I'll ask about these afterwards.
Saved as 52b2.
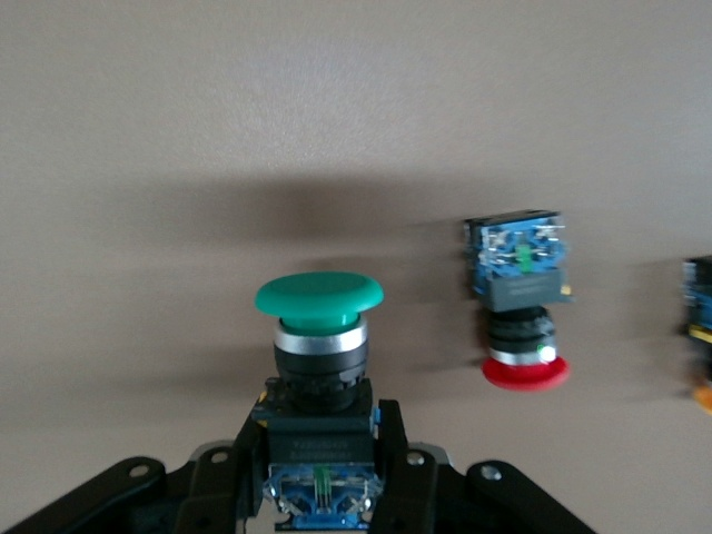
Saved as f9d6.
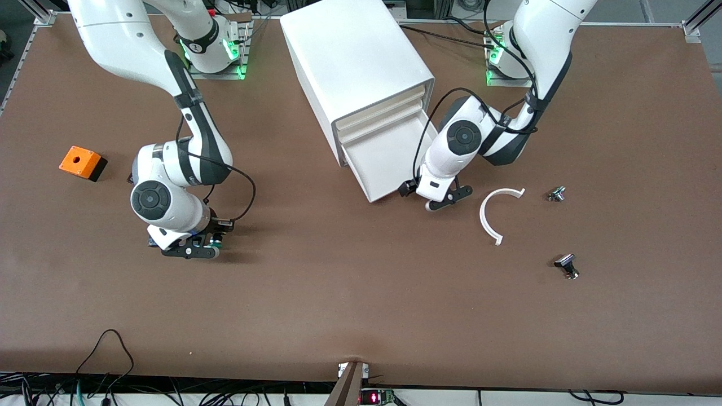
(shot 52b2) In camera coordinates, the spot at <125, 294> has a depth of 20.3 centimetres.
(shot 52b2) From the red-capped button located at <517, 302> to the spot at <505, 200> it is 5.0 centimetres.
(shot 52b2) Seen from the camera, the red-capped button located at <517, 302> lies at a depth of 18.5 centimetres.
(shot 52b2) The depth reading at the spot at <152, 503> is 10.5 centimetres.
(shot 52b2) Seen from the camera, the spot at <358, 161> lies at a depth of 19.5 centimetres.
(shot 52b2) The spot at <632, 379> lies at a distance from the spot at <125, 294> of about 26.4 centimetres.
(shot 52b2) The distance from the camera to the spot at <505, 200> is 20.3 centimetres.
